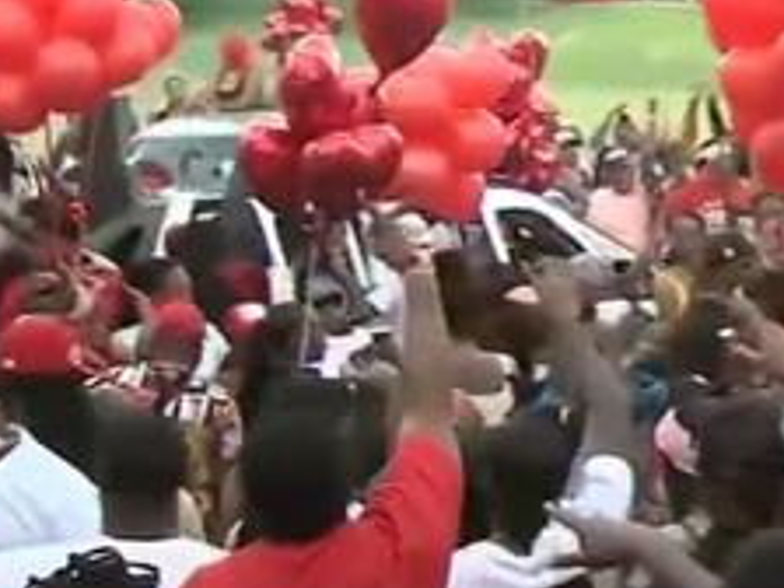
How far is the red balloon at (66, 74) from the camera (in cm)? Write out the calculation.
Edges: (71, 37), (71, 112)
True size ≈ 28.0 cm
Apparent size = 112 − 37 = 75 px
Focal length ≈ 3310 px
Distance = focal length × true size / apparent size = 3310 × 28.0 / 75 = 1235.7 cm
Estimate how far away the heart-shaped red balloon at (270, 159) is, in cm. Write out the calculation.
Edges: (274, 115), (281, 213)
True size ≈ 35.5 cm
Apparent size = √((281 − 274)² + (213 − 115)²) = 98 px
Distance = focal length × true size / apparent size = 3310 × 35.5 / 98 = 1199.0 cm
